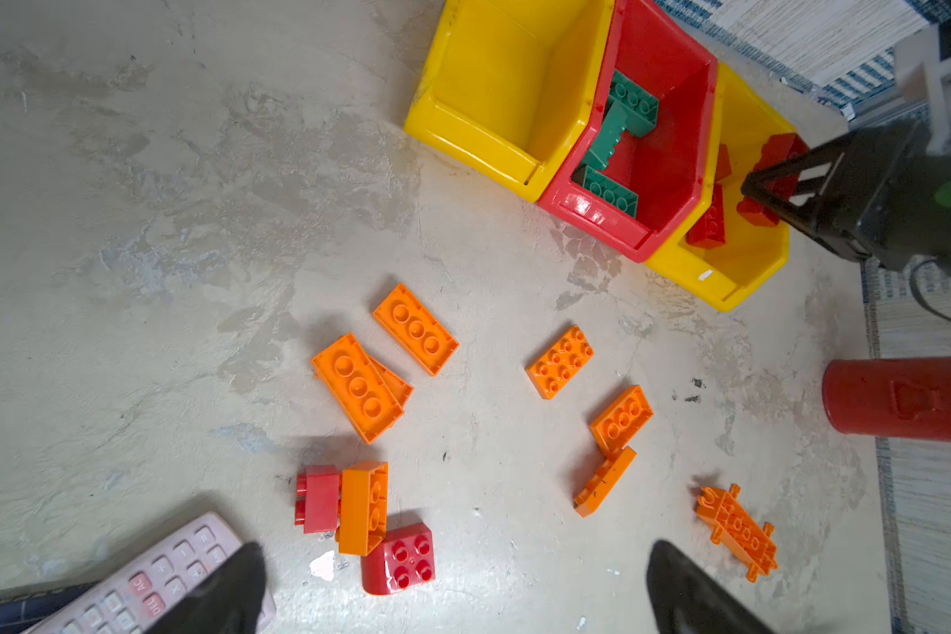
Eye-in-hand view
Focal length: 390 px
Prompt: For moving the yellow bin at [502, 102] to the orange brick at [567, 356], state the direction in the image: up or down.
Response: down

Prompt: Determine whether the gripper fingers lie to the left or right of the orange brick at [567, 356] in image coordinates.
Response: left

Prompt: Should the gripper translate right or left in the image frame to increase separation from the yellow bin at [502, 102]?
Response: left

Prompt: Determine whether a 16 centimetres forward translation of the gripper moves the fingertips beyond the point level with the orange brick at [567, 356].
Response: No

